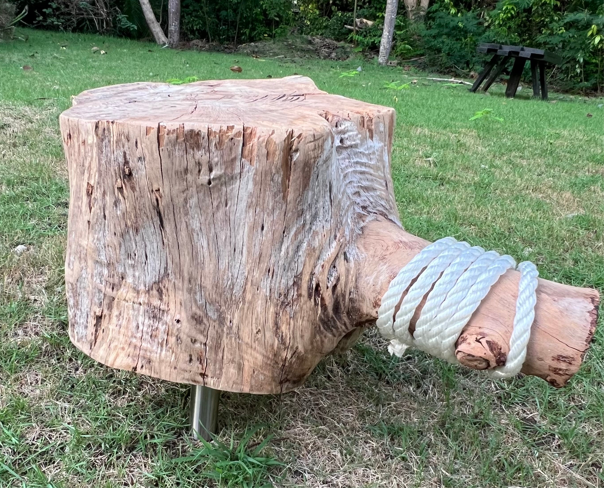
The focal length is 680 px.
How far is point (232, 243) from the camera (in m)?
0.99
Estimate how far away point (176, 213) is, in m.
0.99
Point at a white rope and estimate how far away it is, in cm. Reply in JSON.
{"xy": [453, 300], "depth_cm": 89.6}
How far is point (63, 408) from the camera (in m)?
1.17
